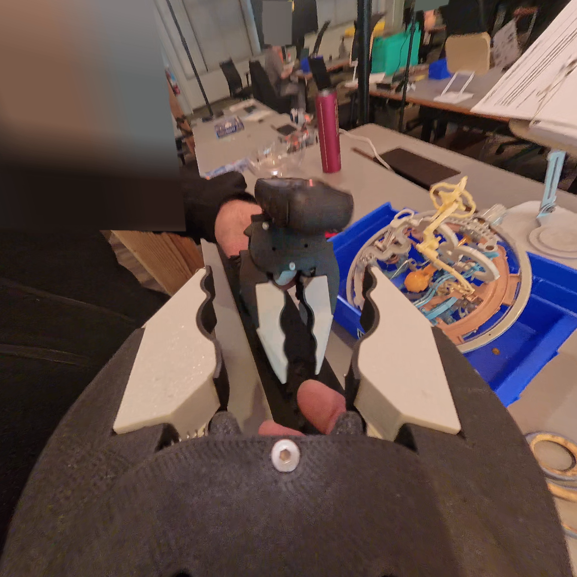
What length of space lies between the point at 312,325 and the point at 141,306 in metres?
0.218

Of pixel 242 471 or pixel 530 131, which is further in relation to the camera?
pixel 530 131

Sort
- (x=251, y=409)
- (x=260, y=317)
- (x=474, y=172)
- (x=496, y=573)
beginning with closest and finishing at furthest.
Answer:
(x=496, y=573) < (x=260, y=317) < (x=251, y=409) < (x=474, y=172)

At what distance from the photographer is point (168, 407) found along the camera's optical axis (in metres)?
0.062

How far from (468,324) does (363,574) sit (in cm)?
31.5

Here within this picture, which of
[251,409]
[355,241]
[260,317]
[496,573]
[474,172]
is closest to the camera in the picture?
[496,573]

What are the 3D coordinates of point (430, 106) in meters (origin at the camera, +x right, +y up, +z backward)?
(1.182, 1.513, -2.016)

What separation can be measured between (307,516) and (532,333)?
0.440 metres

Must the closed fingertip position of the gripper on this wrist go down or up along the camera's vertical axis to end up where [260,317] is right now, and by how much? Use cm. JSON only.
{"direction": "down", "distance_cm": 4.1}

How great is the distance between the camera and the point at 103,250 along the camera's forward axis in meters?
0.286

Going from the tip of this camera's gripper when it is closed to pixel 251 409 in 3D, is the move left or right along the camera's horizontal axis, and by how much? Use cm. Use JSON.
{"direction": "left", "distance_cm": 5.3}

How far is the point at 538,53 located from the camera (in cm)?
38.8

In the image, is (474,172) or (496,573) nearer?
(496,573)

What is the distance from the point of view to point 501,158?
233.5 centimetres

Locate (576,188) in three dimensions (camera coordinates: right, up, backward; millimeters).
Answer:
(1862, 644, -1565)

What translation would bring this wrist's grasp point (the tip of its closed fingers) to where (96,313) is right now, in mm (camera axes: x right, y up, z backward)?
(-192, -40, -89)

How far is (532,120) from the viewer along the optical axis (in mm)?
360

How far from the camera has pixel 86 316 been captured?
0.756 feet

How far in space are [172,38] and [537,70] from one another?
22.514 ft

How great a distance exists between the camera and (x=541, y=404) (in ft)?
0.924

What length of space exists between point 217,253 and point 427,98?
2336 mm

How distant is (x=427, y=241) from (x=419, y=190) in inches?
16.37

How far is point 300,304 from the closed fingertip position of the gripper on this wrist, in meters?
0.125

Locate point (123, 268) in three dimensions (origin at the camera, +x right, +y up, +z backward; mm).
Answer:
(-219, 26, -321)

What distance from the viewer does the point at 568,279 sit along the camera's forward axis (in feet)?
0.910

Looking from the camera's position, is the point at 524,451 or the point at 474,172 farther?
the point at 474,172

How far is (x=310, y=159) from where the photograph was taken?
0.886 metres
